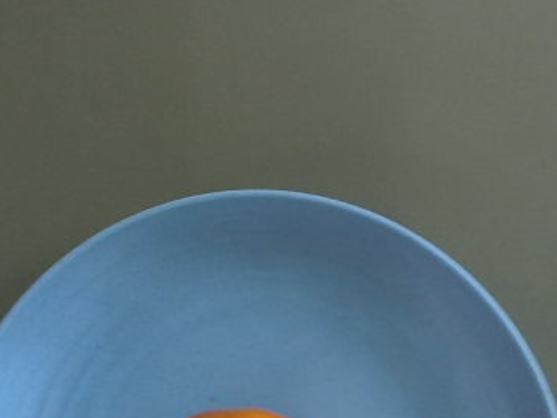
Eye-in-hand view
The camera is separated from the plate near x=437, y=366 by 26.5cm.
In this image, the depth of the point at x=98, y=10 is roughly 30.8cm.
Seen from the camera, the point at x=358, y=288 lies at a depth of 27.1cm.
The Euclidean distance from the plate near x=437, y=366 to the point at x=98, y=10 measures 20.1cm.
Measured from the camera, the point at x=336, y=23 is 29.6cm away.
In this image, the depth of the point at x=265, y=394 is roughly 27.9cm.
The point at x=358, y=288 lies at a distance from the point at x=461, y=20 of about 11.8cm.
